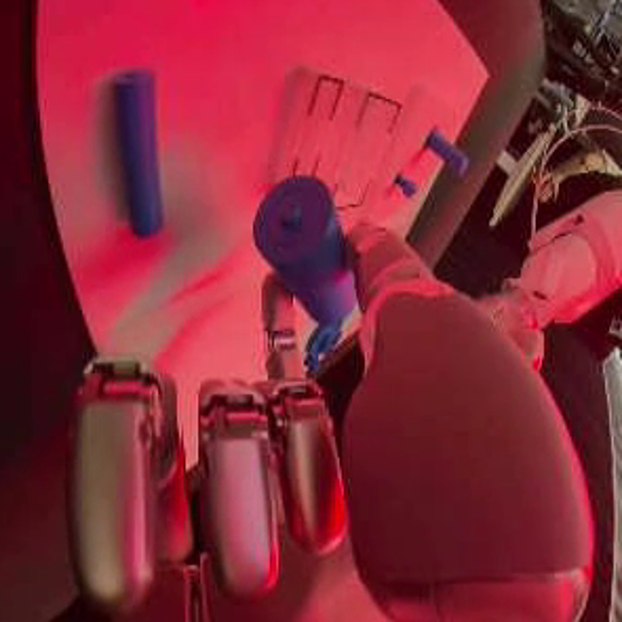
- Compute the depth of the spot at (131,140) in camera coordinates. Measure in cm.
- 8.0 centimeters
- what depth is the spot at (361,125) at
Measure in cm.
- 15.7 centimeters
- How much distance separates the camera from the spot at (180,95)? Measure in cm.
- 9.6 centimeters
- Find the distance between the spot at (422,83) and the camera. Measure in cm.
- 19.4 centimeters
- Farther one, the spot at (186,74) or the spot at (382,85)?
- The spot at (382,85)
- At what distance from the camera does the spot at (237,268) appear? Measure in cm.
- 18.1 centimeters
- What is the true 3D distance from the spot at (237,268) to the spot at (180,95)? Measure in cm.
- 9.7 centimeters
